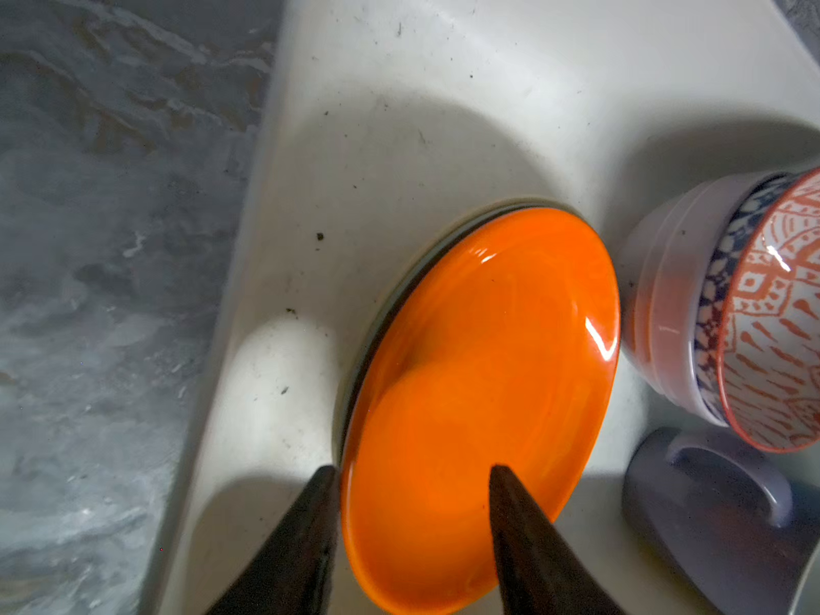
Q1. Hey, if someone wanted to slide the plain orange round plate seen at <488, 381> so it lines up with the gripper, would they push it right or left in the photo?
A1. left

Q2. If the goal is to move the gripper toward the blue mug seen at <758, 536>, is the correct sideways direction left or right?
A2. right

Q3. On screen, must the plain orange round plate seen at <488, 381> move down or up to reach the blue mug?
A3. down

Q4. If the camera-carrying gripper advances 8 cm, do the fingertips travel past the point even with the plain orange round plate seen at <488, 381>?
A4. yes

